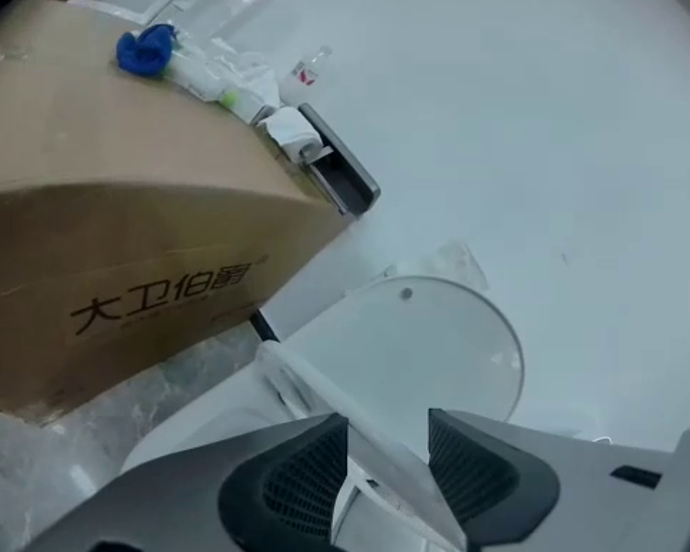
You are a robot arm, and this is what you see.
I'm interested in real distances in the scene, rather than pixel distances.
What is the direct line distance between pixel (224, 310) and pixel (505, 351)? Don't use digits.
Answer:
Seven hundred three millimetres
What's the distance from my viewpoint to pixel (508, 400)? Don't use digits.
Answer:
Two hundred forty-nine millimetres
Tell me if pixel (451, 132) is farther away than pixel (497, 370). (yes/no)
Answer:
Yes
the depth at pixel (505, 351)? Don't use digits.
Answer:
Two hundred fifty-five millimetres
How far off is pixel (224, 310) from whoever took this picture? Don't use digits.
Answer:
Six hundred twenty-one millimetres
